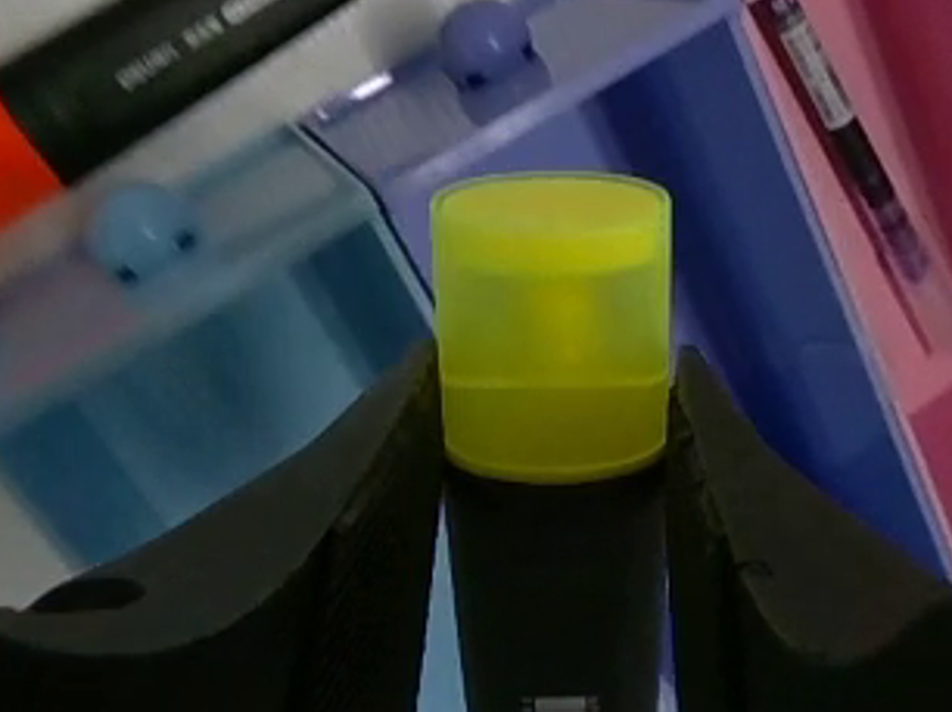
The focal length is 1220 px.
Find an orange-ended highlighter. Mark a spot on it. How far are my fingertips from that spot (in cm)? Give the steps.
Where the fingertips would meet: at (555, 368), depth ≈ 14.9 cm
Orange-ended highlighter: at (42, 119), depth ≈ 23.3 cm
Forward = object depth - fingertip depth = 23.3 - 14.9 = 8.4 cm
Right of the fingertips ≈ -10.2 cm
Down from the fingertips ≈ -3.8 cm
Straight-line distance = √(forward² + right² + down²) = √(8.4² + (-10.2)² + (-3.8)²) = 13.7 cm
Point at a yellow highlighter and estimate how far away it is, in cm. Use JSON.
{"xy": [549, 259], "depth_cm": 12.7}
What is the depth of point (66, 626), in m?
0.040
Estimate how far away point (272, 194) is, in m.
0.227
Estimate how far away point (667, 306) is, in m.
0.138
